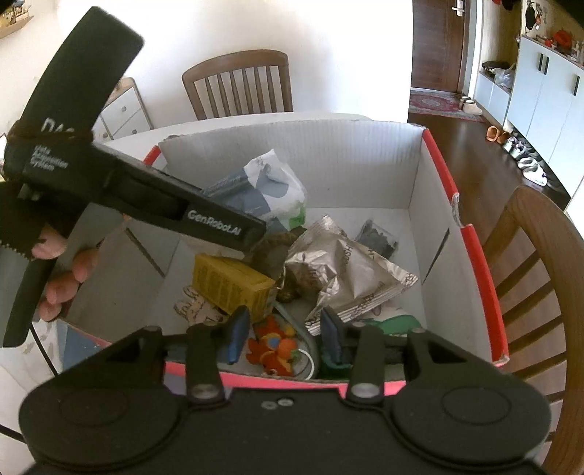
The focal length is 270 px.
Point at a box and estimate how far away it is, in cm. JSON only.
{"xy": [230, 284], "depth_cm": 19.8}
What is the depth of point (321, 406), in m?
0.05
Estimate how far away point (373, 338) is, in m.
0.09
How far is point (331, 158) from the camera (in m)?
0.25
